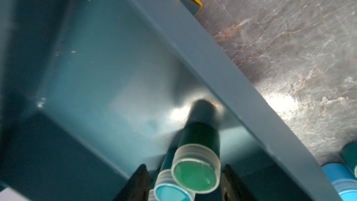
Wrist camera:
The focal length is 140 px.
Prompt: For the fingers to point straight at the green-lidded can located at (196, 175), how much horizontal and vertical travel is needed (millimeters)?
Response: right 9 millimetres; down 4 millimetres

